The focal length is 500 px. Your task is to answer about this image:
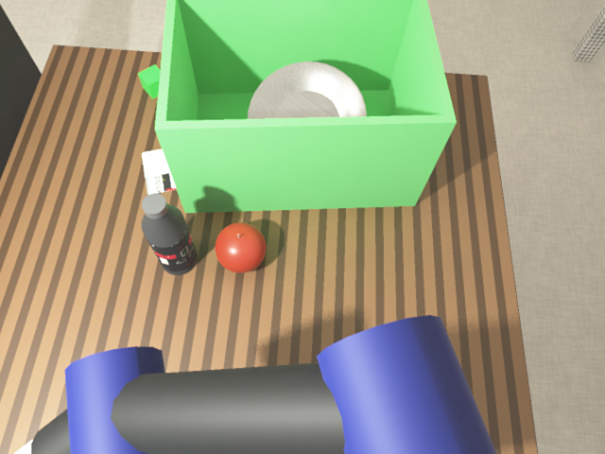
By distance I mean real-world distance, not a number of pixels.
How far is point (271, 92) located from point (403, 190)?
26.5 cm

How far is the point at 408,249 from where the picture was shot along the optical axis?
0.802 metres

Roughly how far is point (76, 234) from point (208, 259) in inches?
8.54

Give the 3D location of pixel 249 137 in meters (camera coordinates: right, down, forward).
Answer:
(-0.069, -0.115, 0.645)

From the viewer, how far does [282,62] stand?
867mm

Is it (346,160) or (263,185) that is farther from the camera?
(263,185)

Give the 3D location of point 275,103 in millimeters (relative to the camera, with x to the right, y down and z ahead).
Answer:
(-44, -202, 819)

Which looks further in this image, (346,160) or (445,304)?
(445,304)

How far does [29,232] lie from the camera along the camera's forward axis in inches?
31.08

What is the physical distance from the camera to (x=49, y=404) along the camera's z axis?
2.221 feet

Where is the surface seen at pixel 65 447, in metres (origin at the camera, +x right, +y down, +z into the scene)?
(-0.189, 0.176, 0.397)

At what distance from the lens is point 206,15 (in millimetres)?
769

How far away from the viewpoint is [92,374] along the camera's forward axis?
1.303 feet

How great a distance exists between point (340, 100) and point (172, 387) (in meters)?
0.570

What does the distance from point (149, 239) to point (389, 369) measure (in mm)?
466

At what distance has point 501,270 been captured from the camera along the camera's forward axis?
31.17 inches

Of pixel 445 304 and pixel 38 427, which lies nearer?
pixel 38 427

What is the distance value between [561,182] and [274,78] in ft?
3.922

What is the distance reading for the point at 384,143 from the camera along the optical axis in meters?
0.673

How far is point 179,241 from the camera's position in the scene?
678mm

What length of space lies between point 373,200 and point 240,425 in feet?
1.786
